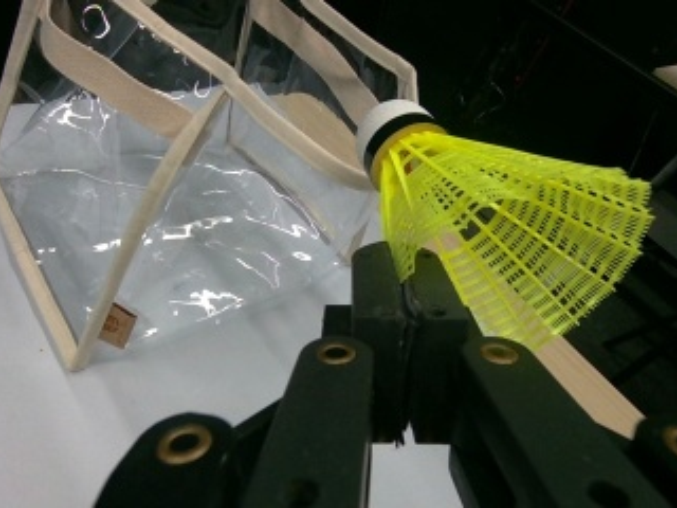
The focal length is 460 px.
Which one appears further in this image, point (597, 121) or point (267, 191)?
point (597, 121)

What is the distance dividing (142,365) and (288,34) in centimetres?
27.8

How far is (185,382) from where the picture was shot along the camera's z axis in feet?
1.059

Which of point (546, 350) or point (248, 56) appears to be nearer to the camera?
point (248, 56)

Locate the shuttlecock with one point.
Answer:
(508, 227)

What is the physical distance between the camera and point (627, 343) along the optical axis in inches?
54.18

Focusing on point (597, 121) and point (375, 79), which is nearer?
point (375, 79)

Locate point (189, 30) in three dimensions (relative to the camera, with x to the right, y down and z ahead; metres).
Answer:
(-0.131, -0.197, 0.407)

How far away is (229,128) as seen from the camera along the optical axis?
52.2 centimetres

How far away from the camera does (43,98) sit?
358mm

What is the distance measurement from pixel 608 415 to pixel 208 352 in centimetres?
36.5

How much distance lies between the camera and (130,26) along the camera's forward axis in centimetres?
30.9

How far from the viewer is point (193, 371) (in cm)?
33.0

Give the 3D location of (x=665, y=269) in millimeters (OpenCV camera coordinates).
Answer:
(1248, 61, 1704)

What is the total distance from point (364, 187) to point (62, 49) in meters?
0.212

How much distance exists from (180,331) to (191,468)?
1.028ft

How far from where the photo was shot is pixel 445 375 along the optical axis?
7.9cm

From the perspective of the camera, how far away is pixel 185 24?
40.3 centimetres
